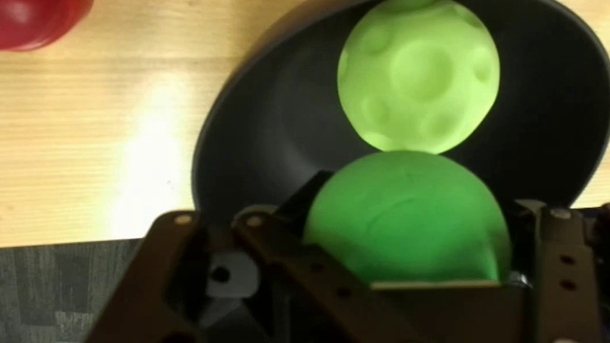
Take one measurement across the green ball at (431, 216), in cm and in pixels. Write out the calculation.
Real size ≈ 5.7 cm
Edges: (307, 218), (502, 215)
Apparent size = √((502 - 307)² + (218 - 215)²) = 195 px
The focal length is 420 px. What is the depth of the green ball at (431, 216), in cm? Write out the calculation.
Depth = focal length · real size / apparent size = 420 · 5.7 / 195 = 12.3 cm
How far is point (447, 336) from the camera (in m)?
0.080
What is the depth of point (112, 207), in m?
0.256
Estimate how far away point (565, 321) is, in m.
0.075
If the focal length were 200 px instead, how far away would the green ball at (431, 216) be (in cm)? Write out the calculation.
Depth = focal length · real size / apparent size = 200 · 5.7 / 195 = 5.8 cm
